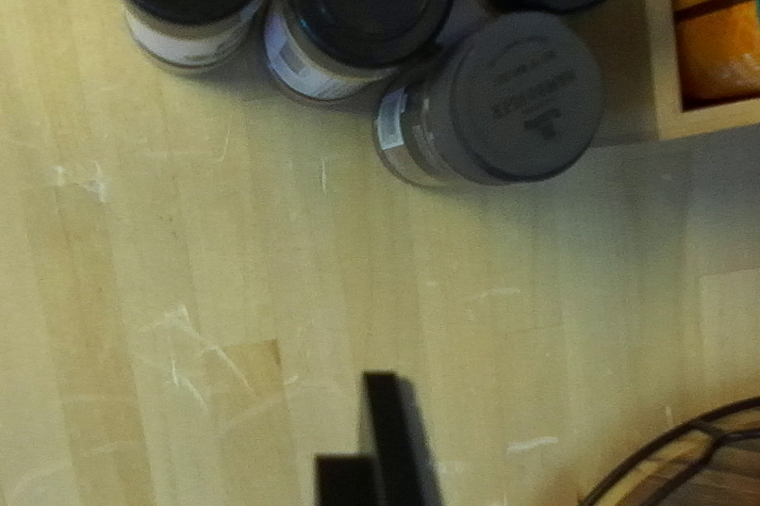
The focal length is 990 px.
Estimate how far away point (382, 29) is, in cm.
25.7
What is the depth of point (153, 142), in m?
0.361
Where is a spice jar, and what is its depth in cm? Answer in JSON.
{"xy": [361, 3], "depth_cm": 25.6}
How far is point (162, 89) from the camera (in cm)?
35.7
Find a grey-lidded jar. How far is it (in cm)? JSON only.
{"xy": [487, 116], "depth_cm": 26.0}
